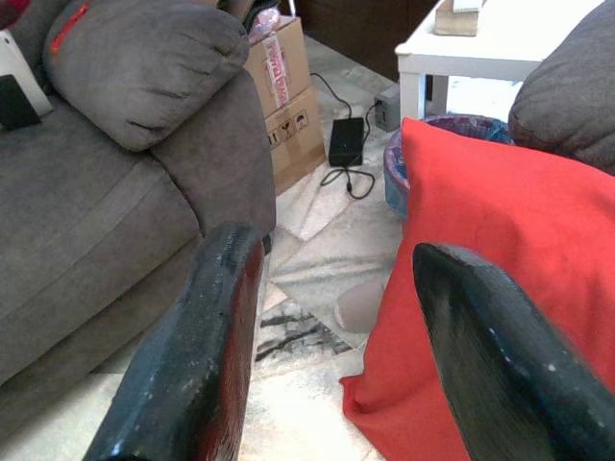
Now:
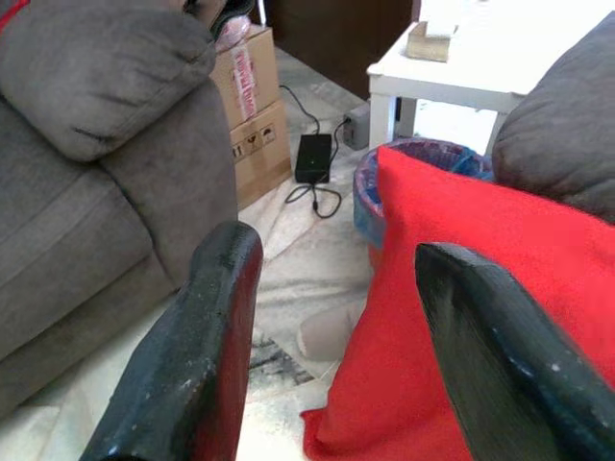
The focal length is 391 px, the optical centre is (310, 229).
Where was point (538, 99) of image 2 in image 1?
[553, 61]
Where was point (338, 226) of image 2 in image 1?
[372, 206]
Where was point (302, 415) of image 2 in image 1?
[341, 381]
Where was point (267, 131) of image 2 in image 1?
[300, 117]
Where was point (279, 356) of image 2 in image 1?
[318, 329]
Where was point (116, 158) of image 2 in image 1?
[165, 147]
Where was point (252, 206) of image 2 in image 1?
[288, 191]
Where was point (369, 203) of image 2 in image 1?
[399, 179]
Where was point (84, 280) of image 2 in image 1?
[142, 258]
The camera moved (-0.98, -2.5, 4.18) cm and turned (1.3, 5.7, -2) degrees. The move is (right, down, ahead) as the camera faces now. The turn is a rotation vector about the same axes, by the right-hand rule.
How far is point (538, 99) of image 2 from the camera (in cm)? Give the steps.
Same point in image 1: (553, 61)
Lens distortion: small
Without the rotation = (553, 61) rotated by (-1.3, -5.7, 2) degrees = (505, 88)
Shift in x = 505 − 538 = -33 px
Pixels from centre = 505 − 310 = 195 px
Depth = (focal length × move right − pixels from centre × move ahead) ÷ shift = (391 × (-0.98) − 195 × 4.18) ÷ (-33) = (-383.18 − 815.1) ÷ (-33) = -1198.28 ÷ (-33) = 36.3 cm
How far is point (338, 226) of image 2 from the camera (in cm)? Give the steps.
Same point in image 1: (372, 206)
Lens distortion: small
Without the rotation = (372, 206) rotated by (-1.3, -5.7, 2) degrees = (333, 217)
Shift in y = 217 − 226 = -9 px, too small to triangulate
Depth by eye ≈ 100.0 cm
